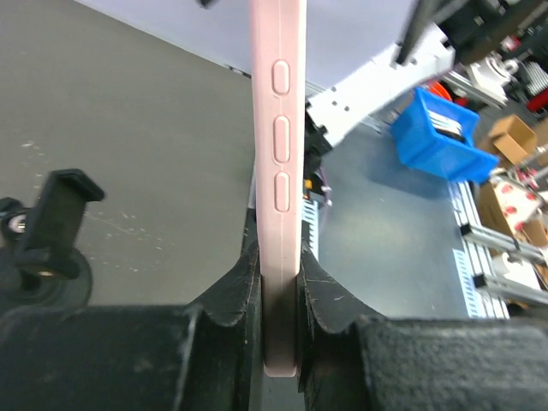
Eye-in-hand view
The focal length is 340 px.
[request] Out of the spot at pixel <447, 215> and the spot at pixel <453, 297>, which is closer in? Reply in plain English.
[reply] In the comparison between the spot at pixel <447, 215> and the spot at pixel <453, 297>, the closer to the camera is the spot at pixel <453, 297>.
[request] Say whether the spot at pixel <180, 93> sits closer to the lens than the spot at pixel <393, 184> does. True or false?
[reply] true
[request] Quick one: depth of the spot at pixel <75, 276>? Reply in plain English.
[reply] The range from the camera to the spot at pixel <75, 276> is 224 millimeters.
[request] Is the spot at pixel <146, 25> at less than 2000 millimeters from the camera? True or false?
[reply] true
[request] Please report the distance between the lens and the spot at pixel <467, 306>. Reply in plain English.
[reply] The photo places the spot at pixel <467, 306> at a depth of 653 millimeters.
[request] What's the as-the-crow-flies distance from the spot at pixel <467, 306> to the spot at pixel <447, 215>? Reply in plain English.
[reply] The real-world distance between the spot at pixel <467, 306> and the spot at pixel <447, 215> is approximately 219 millimeters.
